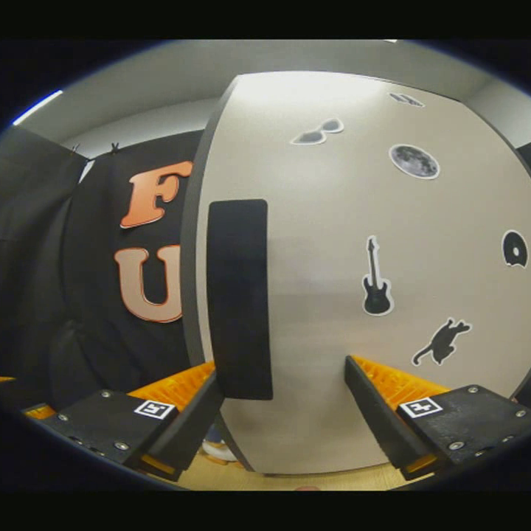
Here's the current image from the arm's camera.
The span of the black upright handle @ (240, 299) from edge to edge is 33 millimetres.
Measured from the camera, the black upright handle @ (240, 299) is 116 millimetres away.
